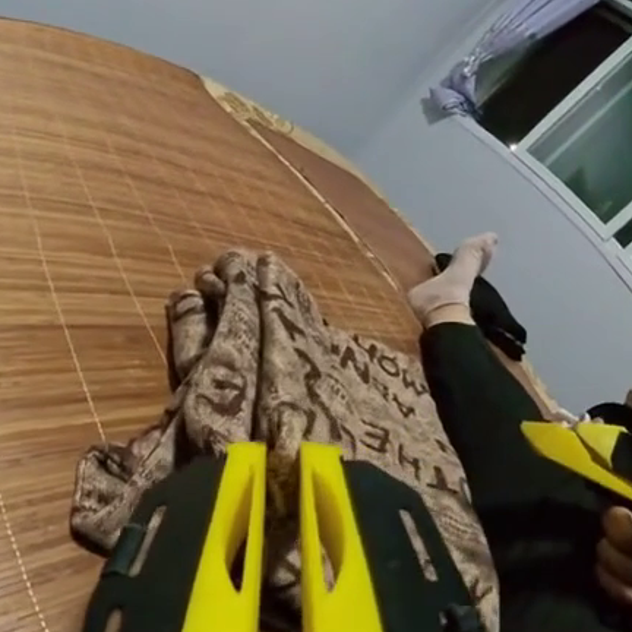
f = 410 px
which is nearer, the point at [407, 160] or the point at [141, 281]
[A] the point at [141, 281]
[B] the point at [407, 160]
[A] the point at [141, 281]
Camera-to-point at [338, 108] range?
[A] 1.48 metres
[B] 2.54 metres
[B] 2.54 metres
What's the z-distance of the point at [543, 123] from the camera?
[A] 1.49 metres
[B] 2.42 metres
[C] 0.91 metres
[B] 2.42 metres
